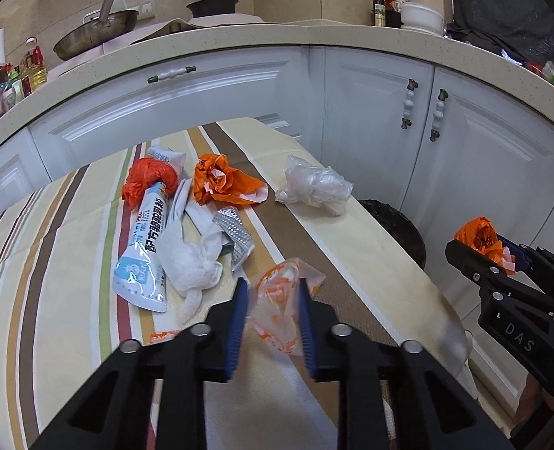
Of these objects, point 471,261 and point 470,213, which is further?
point 470,213

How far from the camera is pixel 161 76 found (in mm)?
407

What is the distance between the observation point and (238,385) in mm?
111

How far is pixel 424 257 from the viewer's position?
44.9 centimetres

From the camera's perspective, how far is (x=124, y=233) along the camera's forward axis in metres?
0.207

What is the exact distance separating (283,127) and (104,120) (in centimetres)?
53.2

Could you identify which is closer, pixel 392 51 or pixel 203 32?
pixel 392 51

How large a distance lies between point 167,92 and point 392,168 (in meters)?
0.591

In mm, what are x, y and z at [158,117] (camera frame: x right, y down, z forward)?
(-289, -265, 485)

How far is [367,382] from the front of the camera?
5.2 cm

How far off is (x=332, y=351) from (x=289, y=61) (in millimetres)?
726

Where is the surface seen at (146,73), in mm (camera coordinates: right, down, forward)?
(-297, -348, 398)

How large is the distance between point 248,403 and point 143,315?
9.7 cm

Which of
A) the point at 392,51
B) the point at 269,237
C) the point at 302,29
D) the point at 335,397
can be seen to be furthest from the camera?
the point at 302,29

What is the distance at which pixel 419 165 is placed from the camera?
18.53 inches

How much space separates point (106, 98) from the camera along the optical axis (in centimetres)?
37.6

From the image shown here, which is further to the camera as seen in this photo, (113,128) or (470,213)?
(113,128)

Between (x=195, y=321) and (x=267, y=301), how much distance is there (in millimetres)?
64

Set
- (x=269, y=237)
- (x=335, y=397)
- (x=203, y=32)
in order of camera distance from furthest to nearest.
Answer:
1. (x=203, y=32)
2. (x=269, y=237)
3. (x=335, y=397)

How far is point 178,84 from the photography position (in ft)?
1.518

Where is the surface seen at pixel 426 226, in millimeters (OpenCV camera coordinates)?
(383, 4, 517)

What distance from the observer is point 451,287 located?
491mm

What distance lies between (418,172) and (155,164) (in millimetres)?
539
